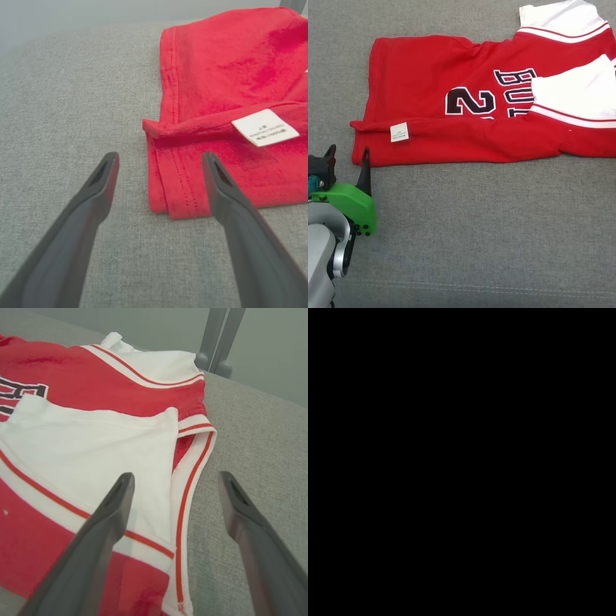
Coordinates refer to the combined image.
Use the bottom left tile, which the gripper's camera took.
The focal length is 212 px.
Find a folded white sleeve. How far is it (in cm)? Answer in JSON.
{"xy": [88, 449], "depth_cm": 16.3}
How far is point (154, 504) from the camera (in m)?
0.144
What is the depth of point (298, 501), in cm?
18.8
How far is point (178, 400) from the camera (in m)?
0.212
